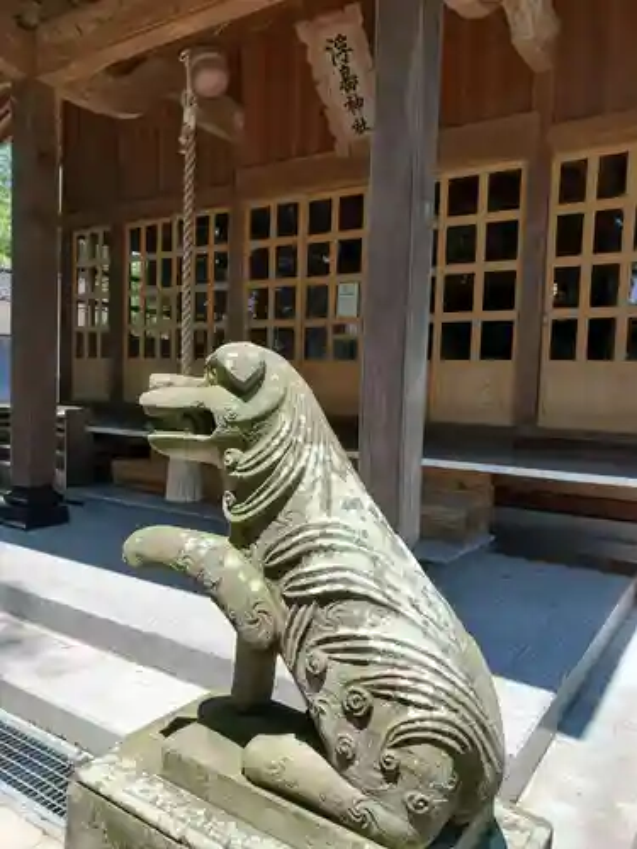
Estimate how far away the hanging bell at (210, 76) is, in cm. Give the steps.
Edge pixels: (210, 48), (210, 99)
Physical span ≈ 38.1 cm
Apparent span = 99 − 48 = 51 px
Focal length ≈ 660 px
Depth = focal length × physical span / apparent span = 660 × 38.1 / 51 = 493.1 cm
